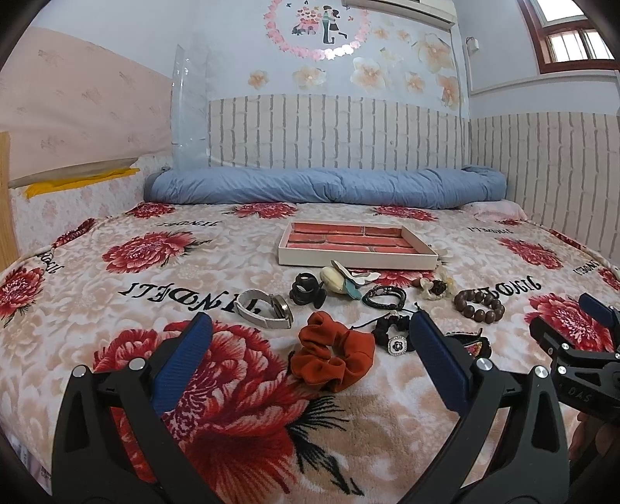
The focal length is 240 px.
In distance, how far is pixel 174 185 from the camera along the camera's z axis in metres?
1.020

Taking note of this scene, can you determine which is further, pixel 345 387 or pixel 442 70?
pixel 442 70

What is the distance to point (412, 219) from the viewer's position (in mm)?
825

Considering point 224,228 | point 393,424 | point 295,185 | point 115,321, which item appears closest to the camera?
point 393,424

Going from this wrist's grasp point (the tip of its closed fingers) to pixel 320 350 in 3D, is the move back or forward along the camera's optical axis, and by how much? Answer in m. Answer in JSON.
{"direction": "forward", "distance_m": 0.084}

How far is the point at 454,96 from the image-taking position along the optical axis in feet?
4.063

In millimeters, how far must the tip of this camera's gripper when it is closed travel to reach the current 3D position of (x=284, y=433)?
115

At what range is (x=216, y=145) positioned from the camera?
134.9cm

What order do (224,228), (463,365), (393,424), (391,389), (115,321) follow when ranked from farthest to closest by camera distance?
(224,228) → (115,321) → (391,389) → (393,424) → (463,365)

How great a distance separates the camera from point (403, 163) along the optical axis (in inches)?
56.35

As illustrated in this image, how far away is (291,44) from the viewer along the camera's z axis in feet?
3.680

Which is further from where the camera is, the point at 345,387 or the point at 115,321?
the point at 115,321

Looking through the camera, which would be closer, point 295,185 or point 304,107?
point 295,185

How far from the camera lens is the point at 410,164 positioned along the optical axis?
1.435 m

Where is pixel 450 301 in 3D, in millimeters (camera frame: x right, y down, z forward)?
(236, 91, 346)

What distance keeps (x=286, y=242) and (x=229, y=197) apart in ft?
1.958

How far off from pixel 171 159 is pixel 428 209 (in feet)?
4.966

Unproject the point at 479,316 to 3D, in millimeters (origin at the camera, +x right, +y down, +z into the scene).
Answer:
(250, 102, 279)

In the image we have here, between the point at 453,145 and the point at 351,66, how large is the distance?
894 mm

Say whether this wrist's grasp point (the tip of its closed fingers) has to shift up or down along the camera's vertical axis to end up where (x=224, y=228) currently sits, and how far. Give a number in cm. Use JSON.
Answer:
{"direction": "up", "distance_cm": 9.0}

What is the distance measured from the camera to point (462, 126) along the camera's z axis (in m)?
1.320

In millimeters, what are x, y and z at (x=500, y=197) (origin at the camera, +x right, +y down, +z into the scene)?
(1062, -278, 1001)

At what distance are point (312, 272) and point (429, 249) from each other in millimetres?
270

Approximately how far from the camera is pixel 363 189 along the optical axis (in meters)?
1.056

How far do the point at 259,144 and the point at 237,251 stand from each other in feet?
3.526

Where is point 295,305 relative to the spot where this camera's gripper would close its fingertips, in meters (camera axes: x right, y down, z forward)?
(-0.021, 0.050, 0.213)

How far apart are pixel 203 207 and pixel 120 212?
0.418 metres
